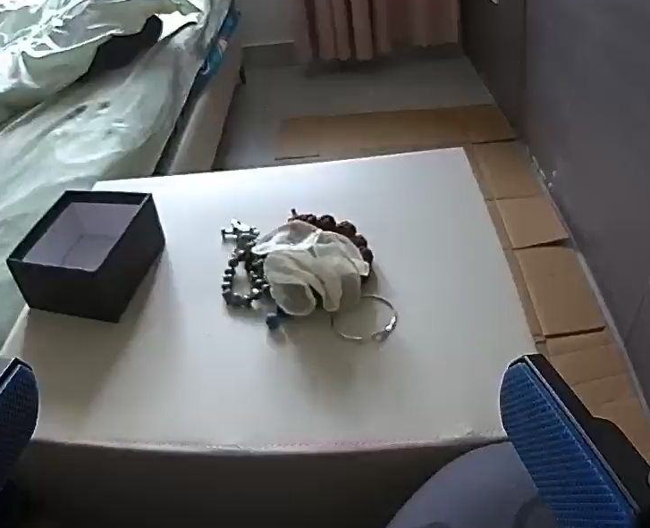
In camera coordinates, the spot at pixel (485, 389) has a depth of 363 mm.
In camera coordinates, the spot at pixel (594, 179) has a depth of 979 mm.
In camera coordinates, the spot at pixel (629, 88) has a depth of 779 mm.
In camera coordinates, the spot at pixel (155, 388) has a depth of 394 mm.
